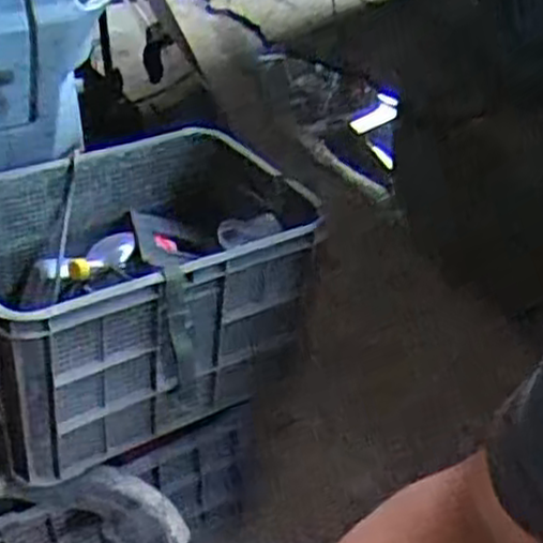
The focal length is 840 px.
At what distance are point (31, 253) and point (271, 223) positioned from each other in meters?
0.407

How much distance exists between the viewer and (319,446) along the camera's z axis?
5.781 ft

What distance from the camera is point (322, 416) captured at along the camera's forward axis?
5.985 feet

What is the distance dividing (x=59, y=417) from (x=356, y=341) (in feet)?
3.197

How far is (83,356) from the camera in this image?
1.106 meters

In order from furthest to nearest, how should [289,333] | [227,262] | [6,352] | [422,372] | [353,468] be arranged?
[422,372]
[353,468]
[289,333]
[227,262]
[6,352]

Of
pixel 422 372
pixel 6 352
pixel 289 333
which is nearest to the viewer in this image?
pixel 6 352

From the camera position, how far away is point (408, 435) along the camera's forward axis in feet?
6.015

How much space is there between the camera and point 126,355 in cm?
115.5

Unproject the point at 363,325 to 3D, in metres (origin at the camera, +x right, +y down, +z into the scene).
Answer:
(0.222, 0.129, 2.023)

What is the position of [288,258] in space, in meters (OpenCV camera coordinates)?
(0.026, -0.020, 1.275)

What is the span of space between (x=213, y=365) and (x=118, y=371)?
180mm

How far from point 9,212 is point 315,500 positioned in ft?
2.717

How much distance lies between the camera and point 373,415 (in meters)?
1.856

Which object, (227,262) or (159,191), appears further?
(159,191)

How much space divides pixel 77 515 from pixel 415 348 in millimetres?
992

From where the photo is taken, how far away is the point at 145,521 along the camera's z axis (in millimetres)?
1212

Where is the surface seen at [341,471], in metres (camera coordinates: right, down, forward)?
(0.144, 0.414, 1.728)

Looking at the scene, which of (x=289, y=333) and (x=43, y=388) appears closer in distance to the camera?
(x=43, y=388)

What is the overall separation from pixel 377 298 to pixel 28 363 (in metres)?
1.187

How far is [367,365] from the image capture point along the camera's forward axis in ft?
6.454

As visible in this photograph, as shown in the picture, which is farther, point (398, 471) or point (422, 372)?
point (422, 372)

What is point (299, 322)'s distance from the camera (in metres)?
1.395
